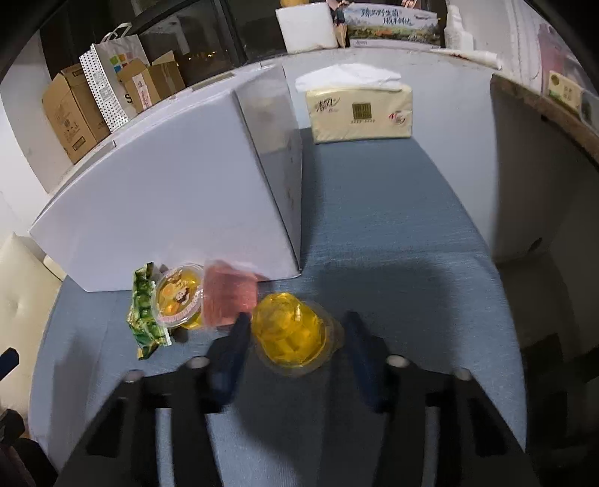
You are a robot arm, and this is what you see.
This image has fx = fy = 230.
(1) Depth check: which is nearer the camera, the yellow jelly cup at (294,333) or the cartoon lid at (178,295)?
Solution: the yellow jelly cup
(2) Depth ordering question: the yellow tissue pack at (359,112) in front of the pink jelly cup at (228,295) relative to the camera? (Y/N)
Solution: N
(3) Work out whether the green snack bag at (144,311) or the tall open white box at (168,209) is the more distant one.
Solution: the green snack bag
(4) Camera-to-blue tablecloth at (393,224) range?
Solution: about 164 mm
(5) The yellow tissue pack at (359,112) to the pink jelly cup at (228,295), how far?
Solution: about 250 mm
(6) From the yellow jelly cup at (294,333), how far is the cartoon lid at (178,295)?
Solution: about 76 mm
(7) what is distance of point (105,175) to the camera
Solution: about 82 mm
